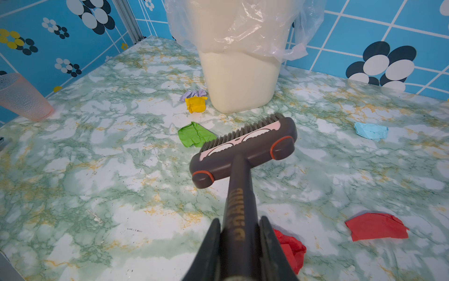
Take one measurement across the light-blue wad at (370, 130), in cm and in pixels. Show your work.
Real size ≈ 7.6 cm
Edges: (354, 127), (387, 134)
Size in the image = √((387 - 354)² + (134 - 127)²) = 34 px
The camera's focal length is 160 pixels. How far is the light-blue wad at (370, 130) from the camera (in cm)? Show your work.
Depth = focal length × real size / size in the image = 160 × 7.6 / 34 = 35.8 cm
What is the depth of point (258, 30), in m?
0.245
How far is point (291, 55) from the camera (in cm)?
30.3
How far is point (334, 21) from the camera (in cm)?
42.4
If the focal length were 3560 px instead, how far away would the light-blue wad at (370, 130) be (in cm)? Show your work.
Depth = focal length × real size / size in the image = 3560 × 7.6 / 34 = 795.8 cm
